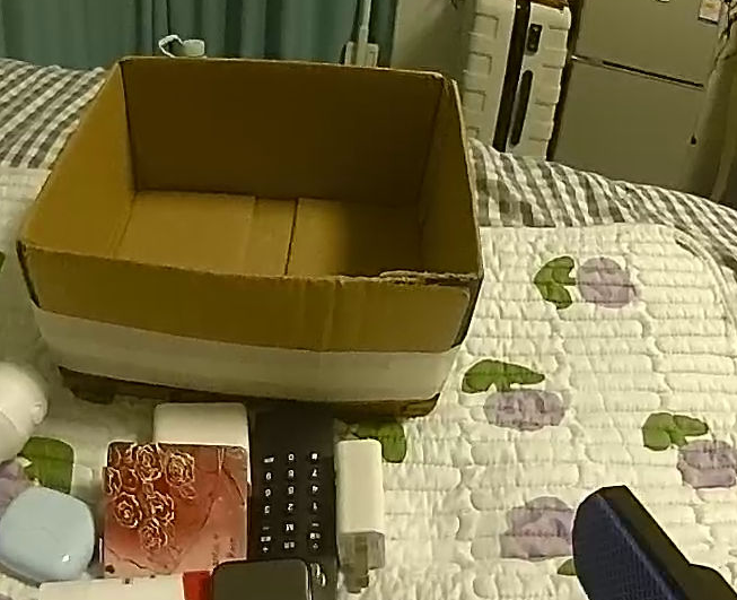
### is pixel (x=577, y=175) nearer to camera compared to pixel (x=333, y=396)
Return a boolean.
False

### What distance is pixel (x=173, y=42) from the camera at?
~1.67 meters.

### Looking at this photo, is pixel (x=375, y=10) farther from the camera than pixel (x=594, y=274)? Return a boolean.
True

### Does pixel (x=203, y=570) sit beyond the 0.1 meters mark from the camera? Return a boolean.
True

